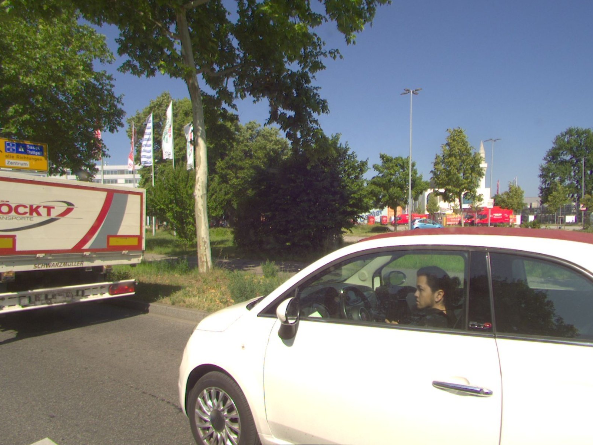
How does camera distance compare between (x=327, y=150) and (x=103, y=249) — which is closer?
(x=103, y=249)

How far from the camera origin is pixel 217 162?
13287mm

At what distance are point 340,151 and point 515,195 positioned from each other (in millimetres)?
40729

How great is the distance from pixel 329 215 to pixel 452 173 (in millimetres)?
8051

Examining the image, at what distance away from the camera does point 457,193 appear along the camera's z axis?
1932 cm

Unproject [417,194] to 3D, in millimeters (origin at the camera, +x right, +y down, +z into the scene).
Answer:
(11751, -2637, 34873)

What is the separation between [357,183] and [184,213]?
33.9ft

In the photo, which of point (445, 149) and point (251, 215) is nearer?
point (251, 215)

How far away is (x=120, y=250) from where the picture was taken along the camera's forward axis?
19.6ft

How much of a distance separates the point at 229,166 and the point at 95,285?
22.4 m

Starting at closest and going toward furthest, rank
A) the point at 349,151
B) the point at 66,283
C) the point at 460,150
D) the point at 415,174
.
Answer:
the point at 66,283
the point at 349,151
the point at 460,150
the point at 415,174

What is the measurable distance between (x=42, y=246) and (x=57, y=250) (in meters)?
0.39

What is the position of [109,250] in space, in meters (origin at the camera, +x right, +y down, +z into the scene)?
(-2.95, 0.42, 5.83)

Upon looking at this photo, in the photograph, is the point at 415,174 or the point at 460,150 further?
the point at 415,174

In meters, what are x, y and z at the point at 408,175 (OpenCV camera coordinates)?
(11.00, -4.46, 35.50)

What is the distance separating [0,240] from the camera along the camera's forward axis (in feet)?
15.4

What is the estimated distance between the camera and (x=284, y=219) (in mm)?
14974

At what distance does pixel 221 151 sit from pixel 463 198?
1316 centimetres

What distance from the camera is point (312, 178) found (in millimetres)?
14553

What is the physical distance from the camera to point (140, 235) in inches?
248

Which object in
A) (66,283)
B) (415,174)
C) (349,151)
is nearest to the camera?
(66,283)

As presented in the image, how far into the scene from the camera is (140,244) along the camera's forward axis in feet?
20.6

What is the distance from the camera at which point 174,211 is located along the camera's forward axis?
68.3 ft
